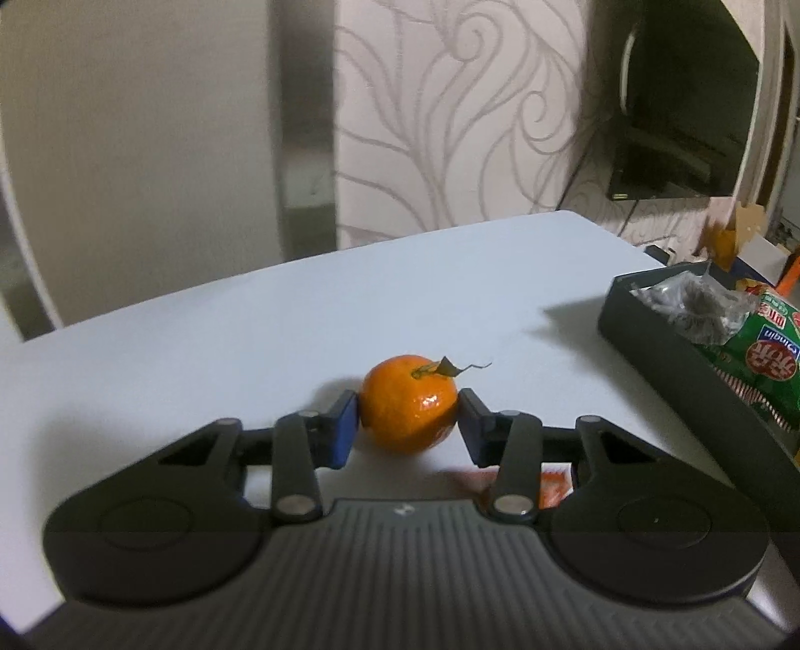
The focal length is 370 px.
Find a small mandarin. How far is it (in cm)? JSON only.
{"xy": [407, 401], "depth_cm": 12.7}
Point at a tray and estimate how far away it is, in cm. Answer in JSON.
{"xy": [644, 341], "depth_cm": 20.0}
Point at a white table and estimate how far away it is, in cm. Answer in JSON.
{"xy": [251, 325], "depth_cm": 22.9}
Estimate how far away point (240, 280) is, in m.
0.271
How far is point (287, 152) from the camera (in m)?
0.304
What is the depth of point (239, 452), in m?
0.082
